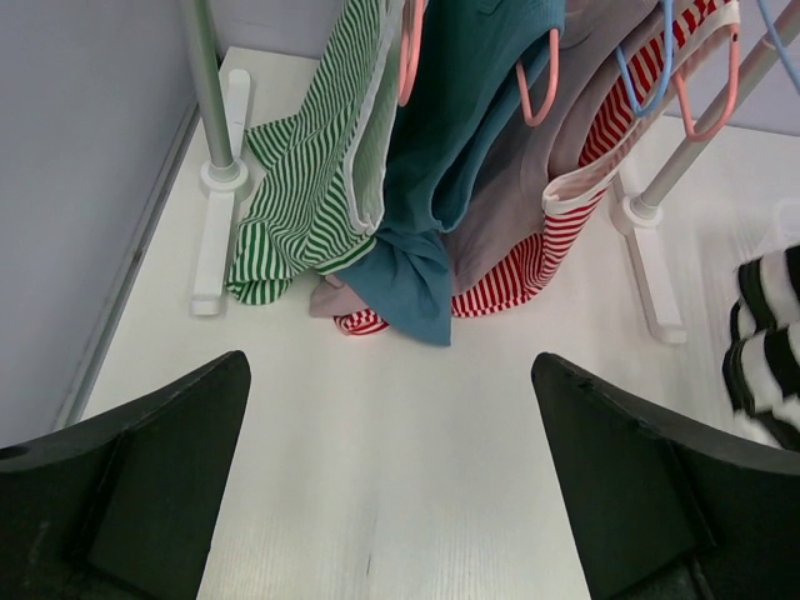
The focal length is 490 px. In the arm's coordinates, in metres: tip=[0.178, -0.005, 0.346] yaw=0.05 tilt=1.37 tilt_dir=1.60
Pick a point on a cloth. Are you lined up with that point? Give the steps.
Cloth: at (295, 228)
Where the gripper would land if it went straight down: (355, 504)
Error right in the image ≈ -0.076 m
Error up in the image ≈ 0.250 m
Image right, in the arm's axes = (cos(yaw), sin(yaw)) = (cos(0.05), sin(0.05)) = (0.999, 0.050)
Image up, in the arm's axes = (-sin(yaw), cos(yaw)) = (-0.050, 0.999)
Move = error right × image right + error up × image up = -0.076 × (0.999, 0.050) + 0.250 × (-0.050, 0.999) = (-0.088, 0.246) m
Goal = tip + move = (0.178, -0.005) + (-0.088, 0.246) = (0.090, 0.241) m
Distance to move = √((-0.088)² + 0.246²) = 0.261 m
Lined up (within 0.02 m)? 0.261 ≥ 0.02, so no
